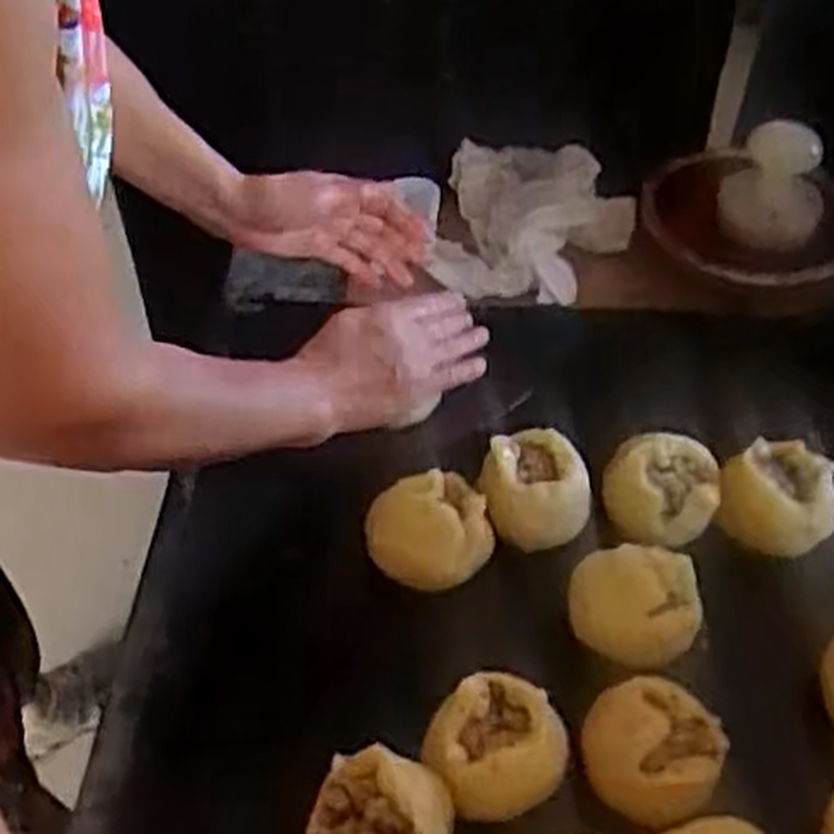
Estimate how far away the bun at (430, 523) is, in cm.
72.2
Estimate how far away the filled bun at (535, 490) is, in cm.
73.8
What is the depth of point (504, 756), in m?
0.581
